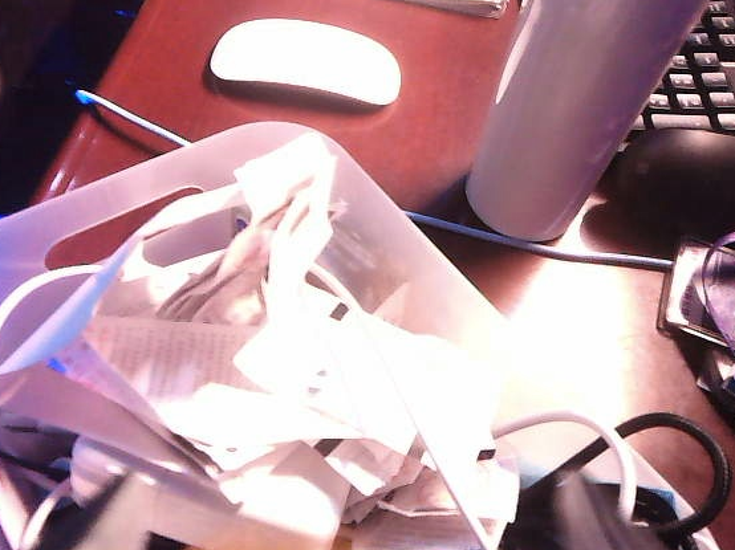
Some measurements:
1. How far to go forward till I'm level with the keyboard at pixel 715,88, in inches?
12.3 inches
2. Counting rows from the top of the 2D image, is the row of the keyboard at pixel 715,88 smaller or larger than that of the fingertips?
Smaller
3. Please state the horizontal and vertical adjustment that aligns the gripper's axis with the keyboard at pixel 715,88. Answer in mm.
Right by 190 millimetres and down by 33 millimetres
